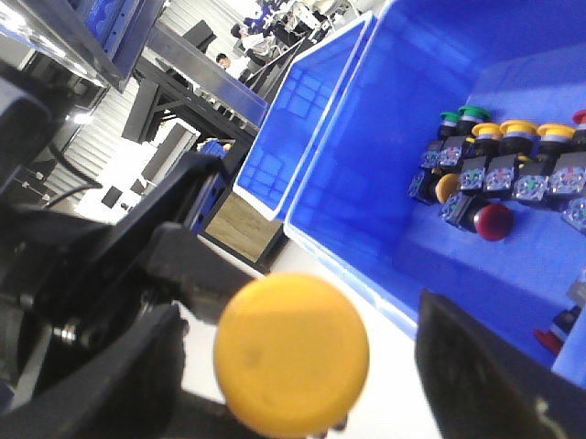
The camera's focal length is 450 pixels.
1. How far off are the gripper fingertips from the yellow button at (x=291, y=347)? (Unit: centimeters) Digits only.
1.3
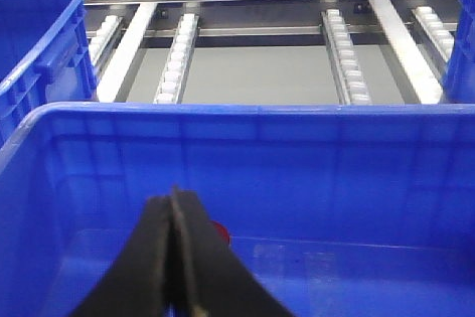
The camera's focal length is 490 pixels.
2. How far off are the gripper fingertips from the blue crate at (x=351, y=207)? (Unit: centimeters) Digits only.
39.4
